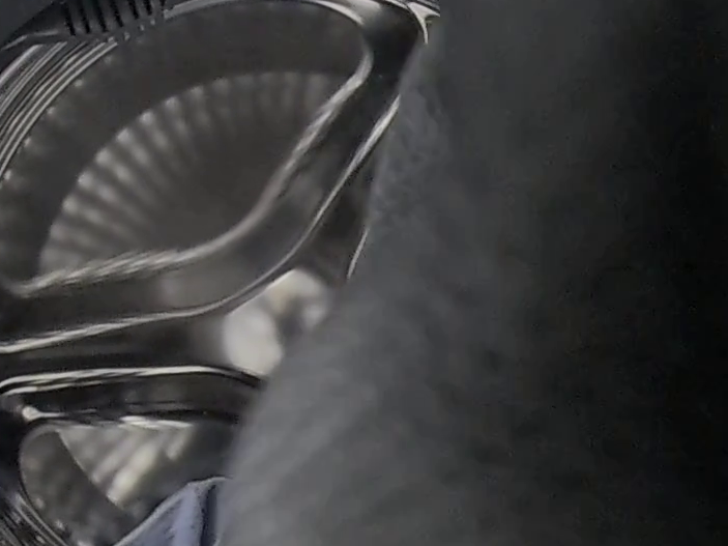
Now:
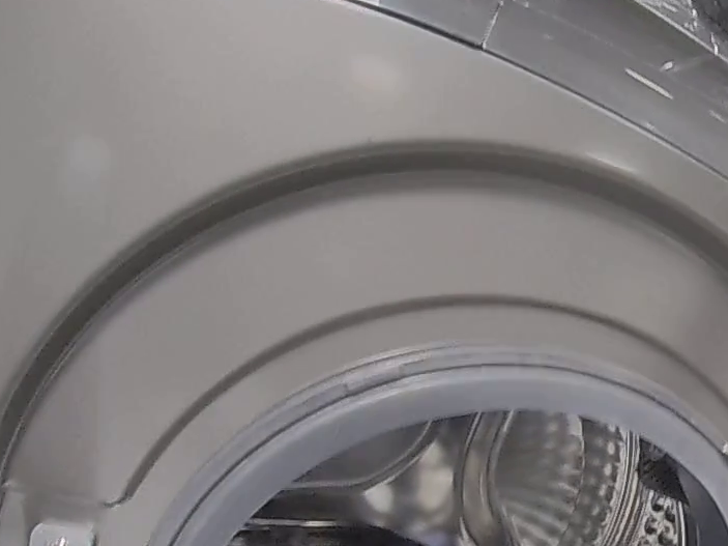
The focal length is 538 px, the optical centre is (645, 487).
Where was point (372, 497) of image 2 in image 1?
[240, 335]
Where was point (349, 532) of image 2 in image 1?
[203, 383]
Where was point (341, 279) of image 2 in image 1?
out of view
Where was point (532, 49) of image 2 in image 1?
out of view
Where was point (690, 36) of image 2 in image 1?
out of view
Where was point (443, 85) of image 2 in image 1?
out of view
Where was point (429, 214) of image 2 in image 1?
out of view
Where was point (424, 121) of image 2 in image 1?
out of view
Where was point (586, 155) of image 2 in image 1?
out of view
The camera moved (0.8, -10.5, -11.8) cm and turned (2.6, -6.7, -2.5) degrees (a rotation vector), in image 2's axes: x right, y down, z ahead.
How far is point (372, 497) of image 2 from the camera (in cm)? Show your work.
In image 1: (240, 335)
Lens distortion: too large to triangulate
Depth ≈ 44.8 cm
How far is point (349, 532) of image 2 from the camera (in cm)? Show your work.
In image 1: (203, 383)
Lens distortion: too large to triangulate
Depth ≈ 45.4 cm
